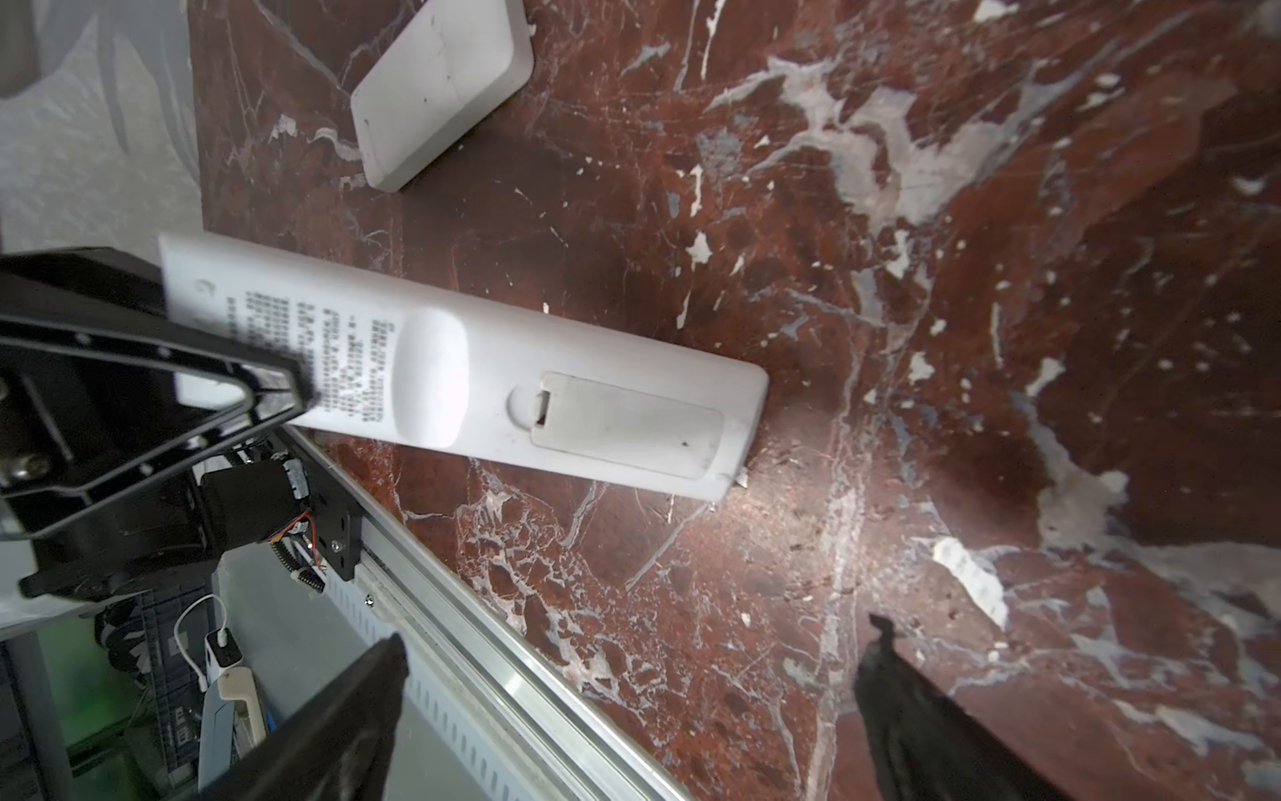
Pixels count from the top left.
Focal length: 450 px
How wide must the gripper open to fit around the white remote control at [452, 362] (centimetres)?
Close to 4.7 centimetres.

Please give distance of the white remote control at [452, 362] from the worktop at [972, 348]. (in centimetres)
approx 15.1 centimetres

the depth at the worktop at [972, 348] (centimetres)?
The worktop at [972, 348] sits about 12.8 centimetres away.

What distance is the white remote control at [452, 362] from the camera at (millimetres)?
Roughly 135 millimetres.

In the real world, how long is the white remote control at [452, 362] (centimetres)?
17.4 centimetres or so.

